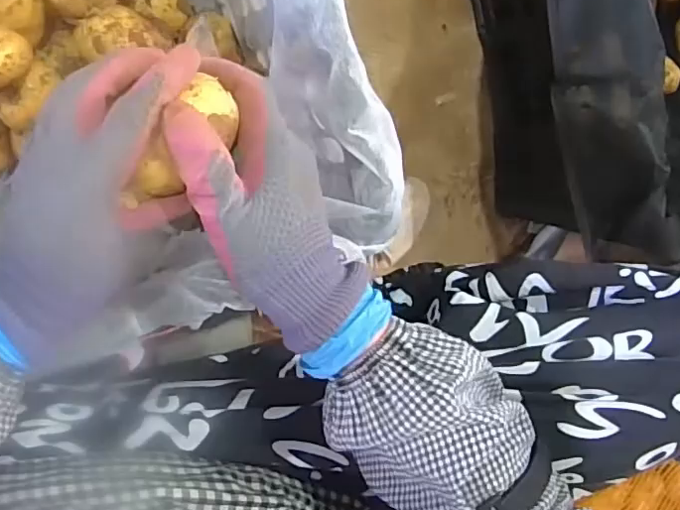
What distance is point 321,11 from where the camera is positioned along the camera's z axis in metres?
0.366

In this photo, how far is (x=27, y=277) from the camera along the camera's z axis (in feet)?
0.902

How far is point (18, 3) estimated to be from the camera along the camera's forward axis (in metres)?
0.434

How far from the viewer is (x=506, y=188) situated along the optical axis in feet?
2.599

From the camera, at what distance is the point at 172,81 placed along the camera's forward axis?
0.264 metres

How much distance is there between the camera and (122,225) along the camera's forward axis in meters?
0.267

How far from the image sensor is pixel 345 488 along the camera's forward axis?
40.5 centimetres

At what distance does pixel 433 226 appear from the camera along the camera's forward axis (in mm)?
784

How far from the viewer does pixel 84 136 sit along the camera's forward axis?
0.253m
